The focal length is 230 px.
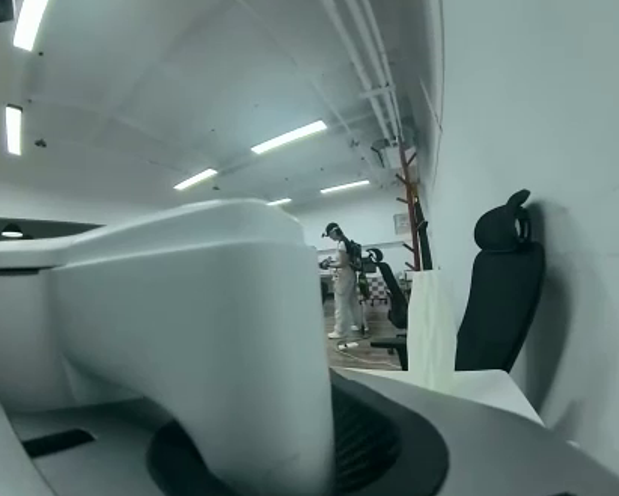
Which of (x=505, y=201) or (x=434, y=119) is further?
(x=434, y=119)

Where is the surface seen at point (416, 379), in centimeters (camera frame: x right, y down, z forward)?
(16.3, 19.8, 29.9)

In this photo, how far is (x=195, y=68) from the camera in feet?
7.825

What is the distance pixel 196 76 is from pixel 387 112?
2693mm

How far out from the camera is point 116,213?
3955mm

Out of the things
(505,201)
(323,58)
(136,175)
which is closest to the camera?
(505,201)

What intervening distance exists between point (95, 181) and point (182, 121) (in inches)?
91.64

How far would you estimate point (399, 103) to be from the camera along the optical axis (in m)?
3.262

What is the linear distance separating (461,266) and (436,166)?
59.95 inches

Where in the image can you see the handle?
[211,365]

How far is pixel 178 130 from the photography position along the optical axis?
141.05 inches

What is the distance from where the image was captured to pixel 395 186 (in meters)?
5.325

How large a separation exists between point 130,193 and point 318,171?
4.445 metres

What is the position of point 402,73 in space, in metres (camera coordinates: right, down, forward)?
(1.307, -2.424, 2.593)

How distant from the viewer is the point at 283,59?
248.5cm

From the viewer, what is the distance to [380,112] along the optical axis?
8.427 ft

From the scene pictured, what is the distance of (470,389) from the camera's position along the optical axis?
313mm
